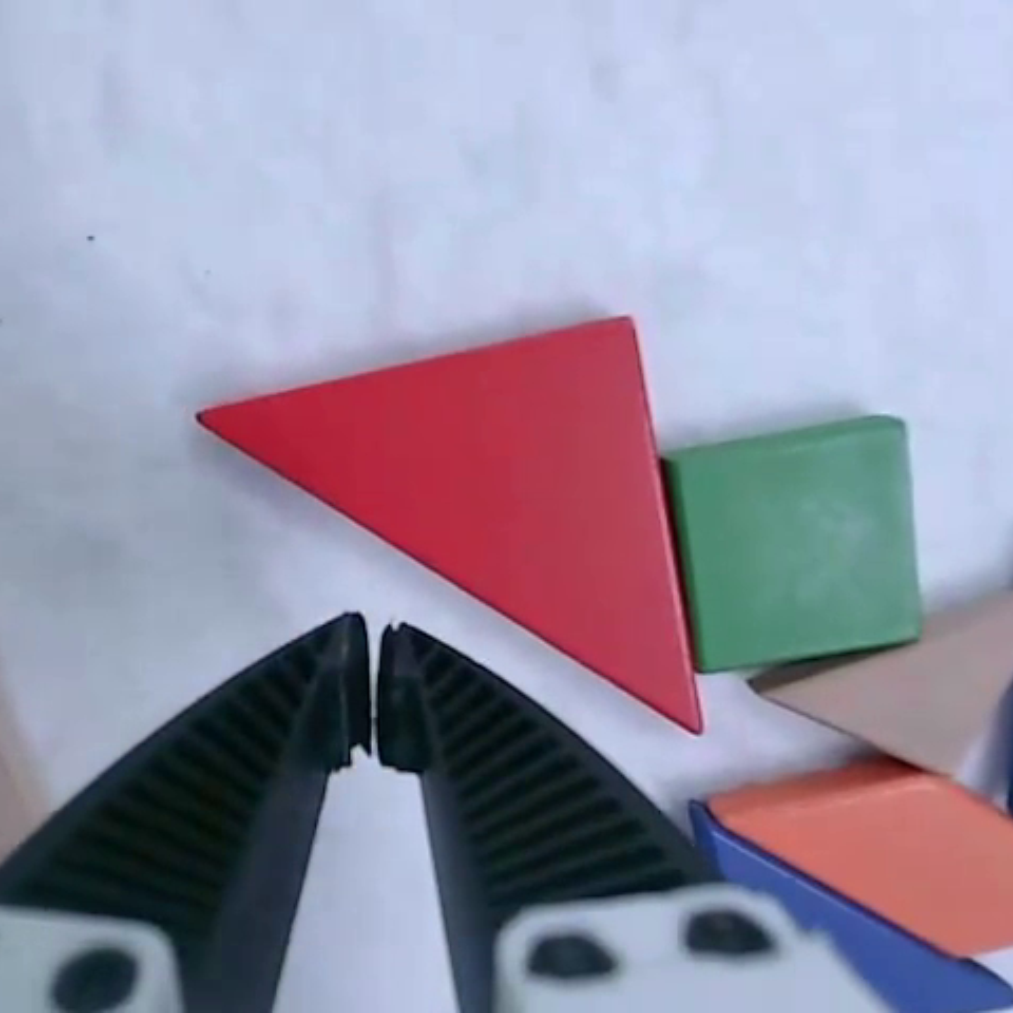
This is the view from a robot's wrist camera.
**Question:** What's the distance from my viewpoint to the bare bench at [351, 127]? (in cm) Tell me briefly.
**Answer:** The bare bench at [351, 127] has a depth from the camera of 15.5 cm.

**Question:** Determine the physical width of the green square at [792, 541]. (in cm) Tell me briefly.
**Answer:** The green square at [792, 541] measures 3.7 cm across.

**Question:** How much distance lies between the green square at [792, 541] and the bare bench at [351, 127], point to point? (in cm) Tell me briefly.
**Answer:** Between the green square at [792, 541] and the bare bench at [351, 127], the distance is 9.8 cm.

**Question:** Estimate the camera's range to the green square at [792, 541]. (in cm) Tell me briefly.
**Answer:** The green square at [792, 541] has a depth from the camera of 15.6 cm.

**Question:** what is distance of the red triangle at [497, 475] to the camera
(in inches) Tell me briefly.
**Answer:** Along the camera's viewing axis, the red triangle at [497, 475] is 6.2 in out.

